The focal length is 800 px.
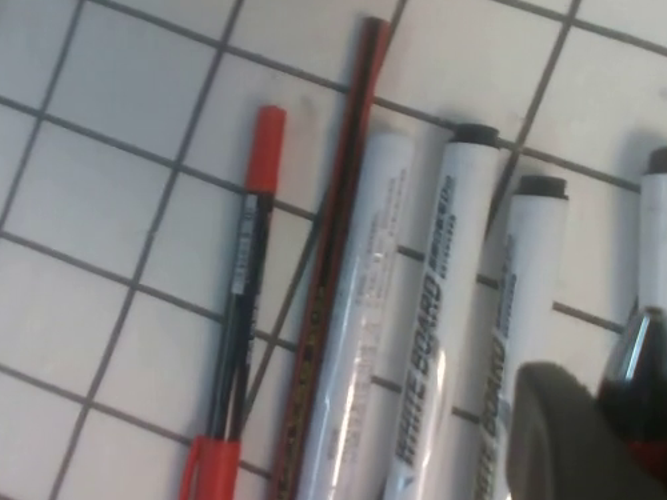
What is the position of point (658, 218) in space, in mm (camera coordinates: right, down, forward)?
(90, -9, 231)

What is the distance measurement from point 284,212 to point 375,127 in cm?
3.7

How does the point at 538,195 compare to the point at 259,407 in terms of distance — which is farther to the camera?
the point at 259,407

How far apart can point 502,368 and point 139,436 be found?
114 mm

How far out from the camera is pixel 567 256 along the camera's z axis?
24.5 centimetres

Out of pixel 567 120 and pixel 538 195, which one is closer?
pixel 538 195

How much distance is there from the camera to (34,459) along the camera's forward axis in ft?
0.835

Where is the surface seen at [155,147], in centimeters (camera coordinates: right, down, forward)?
(-5.5, -3.2, 24.8)

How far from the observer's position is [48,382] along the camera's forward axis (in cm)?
25.4

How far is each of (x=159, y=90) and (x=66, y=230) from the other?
5.4 centimetres

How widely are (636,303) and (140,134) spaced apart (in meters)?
0.158

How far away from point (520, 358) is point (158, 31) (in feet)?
0.481

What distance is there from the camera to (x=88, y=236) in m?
0.253

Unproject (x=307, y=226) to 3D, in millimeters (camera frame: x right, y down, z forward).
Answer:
(-8, -7, 246)

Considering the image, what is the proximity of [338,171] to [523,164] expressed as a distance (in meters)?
0.055

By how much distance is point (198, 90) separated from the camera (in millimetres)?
248

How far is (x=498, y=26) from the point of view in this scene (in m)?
0.248

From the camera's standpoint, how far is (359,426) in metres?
0.240

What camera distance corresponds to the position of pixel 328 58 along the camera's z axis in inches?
9.63

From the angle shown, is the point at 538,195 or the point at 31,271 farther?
the point at 31,271

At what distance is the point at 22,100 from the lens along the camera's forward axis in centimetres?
25.7
